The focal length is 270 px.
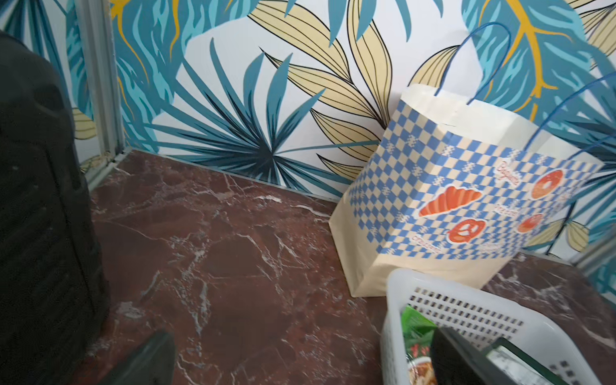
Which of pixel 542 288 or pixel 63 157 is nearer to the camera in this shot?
pixel 63 157

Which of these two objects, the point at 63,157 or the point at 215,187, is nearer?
the point at 63,157

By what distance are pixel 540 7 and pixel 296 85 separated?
0.406 metres

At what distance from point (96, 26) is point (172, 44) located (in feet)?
0.353

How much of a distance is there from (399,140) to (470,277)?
292 millimetres

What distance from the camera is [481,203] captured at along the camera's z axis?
0.343 metres

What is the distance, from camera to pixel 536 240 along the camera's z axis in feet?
2.386

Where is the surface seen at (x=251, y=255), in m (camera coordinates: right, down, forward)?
(-0.091, 0.094, 0.433)

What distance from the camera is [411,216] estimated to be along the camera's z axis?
336mm

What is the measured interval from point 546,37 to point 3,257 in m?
0.704

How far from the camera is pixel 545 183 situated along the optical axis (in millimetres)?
345

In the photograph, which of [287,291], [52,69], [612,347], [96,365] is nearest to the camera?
[52,69]

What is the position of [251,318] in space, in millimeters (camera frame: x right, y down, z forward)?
(-76, 157, 361)

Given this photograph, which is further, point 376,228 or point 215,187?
point 215,187

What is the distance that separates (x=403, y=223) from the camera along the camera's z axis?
0.343 meters

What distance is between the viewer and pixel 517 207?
1.183 ft

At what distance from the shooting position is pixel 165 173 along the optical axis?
1.647 feet

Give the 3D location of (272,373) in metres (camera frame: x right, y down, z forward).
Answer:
(-0.043, 0.200, 0.323)

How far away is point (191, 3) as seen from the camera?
0.411 metres

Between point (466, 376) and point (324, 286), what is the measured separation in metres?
0.368

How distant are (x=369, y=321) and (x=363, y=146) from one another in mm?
311

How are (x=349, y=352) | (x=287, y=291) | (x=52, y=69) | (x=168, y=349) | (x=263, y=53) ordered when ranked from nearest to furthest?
(x=168, y=349)
(x=52, y=69)
(x=349, y=352)
(x=287, y=291)
(x=263, y=53)

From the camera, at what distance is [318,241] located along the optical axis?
501mm
